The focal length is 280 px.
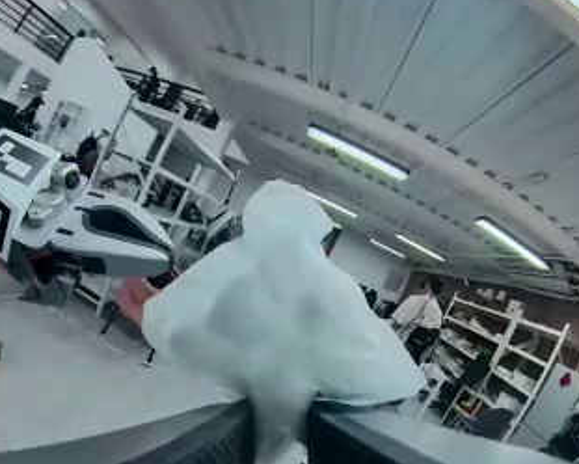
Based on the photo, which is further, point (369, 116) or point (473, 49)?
point (369, 116)

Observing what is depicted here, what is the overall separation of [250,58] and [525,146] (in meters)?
3.815

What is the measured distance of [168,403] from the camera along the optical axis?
7.288 ft

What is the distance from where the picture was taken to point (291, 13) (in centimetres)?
266.3

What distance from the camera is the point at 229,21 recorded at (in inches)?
124.49

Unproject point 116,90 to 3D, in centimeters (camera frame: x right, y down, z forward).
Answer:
(-628.1, -535.8, 891.7)

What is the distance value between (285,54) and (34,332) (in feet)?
14.234

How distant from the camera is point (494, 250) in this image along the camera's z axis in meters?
6.082

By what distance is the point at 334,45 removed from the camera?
2.893m

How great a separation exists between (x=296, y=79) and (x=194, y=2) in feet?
5.694

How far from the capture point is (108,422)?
5.427ft

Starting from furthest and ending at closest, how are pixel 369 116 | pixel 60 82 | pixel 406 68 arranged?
pixel 60 82, pixel 369 116, pixel 406 68

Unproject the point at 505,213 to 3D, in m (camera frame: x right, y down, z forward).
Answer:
(3.388, -0.354, 3.860)

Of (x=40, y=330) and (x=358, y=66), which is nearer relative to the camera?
(x=40, y=330)

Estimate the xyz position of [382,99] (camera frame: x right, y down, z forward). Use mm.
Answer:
(1204, -1724, 3448)

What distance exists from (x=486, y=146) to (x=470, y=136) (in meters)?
0.246

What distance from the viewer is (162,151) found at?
10.488 ft

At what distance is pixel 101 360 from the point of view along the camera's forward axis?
7.481 ft

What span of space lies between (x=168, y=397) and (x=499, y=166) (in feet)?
15.799

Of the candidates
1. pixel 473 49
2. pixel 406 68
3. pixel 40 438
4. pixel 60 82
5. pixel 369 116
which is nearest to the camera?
pixel 40 438

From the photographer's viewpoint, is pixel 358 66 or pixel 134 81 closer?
pixel 358 66

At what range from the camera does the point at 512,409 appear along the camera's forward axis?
3719 mm

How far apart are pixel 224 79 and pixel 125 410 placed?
16.981ft
